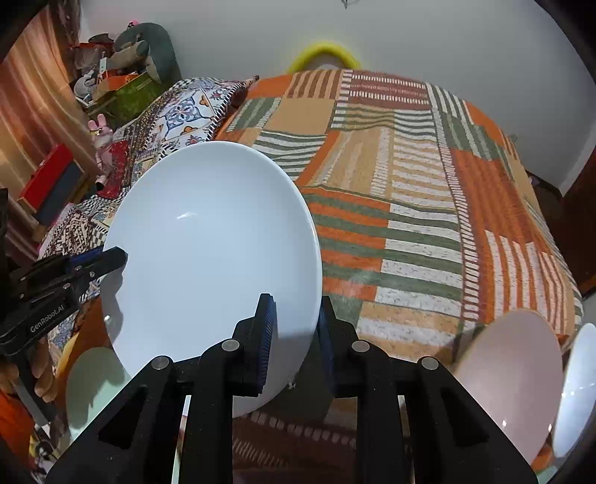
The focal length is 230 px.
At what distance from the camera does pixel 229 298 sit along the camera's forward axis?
0.137 m

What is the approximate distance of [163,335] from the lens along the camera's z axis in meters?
0.140

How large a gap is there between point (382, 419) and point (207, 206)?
0.155 metres

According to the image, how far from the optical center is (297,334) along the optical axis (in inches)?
4.14

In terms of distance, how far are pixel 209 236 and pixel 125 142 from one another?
67.2cm

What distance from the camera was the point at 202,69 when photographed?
1.020 metres

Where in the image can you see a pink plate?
(510, 372)

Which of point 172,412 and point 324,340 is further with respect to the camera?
point 324,340

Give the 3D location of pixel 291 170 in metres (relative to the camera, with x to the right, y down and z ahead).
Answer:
(0.000, -0.105, 0.304)

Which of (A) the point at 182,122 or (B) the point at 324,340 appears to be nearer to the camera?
(B) the point at 324,340

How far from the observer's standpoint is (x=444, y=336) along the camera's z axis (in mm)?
135

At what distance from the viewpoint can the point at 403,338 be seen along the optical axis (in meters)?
0.143

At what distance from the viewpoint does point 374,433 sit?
1.55 inches

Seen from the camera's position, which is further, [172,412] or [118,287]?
[118,287]

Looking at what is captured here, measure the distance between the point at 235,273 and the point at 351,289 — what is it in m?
0.092

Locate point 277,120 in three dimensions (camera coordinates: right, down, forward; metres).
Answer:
(-0.028, -0.249, 0.402)

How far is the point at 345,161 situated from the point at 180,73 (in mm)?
1480

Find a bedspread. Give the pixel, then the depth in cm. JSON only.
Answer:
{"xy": [410, 209], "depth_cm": 21.5}

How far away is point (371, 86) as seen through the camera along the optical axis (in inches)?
15.63
